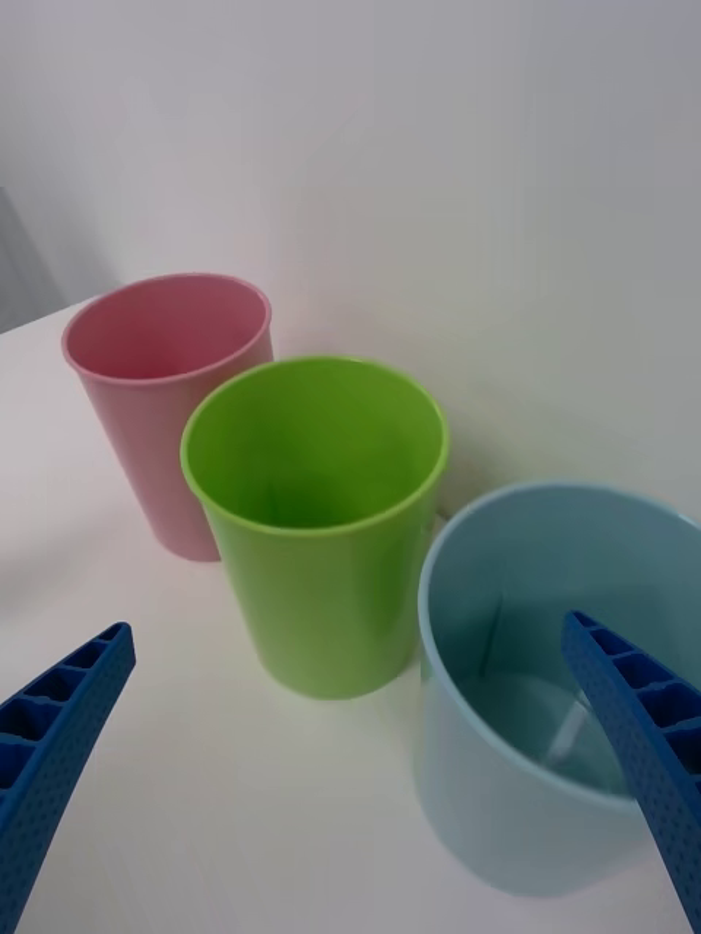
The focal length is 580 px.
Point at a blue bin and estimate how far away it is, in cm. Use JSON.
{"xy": [506, 774], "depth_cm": 23.1}
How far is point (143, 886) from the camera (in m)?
0.377
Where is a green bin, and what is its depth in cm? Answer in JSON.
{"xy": [314, 540], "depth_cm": 30.4}
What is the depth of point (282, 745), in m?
0.439
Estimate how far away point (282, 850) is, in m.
0.389
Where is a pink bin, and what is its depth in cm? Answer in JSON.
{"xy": [164, 388], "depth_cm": 40.0}
